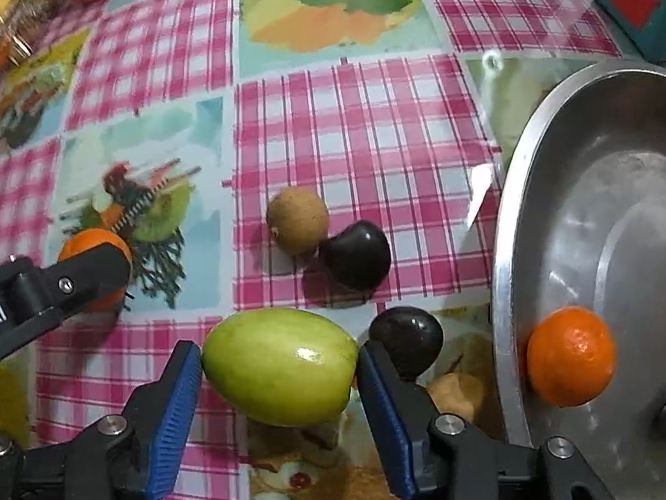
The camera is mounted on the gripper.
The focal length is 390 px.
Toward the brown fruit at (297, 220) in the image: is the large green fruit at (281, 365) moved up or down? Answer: up
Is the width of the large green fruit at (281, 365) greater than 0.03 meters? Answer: yes
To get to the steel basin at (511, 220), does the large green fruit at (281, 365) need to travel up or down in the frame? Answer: up
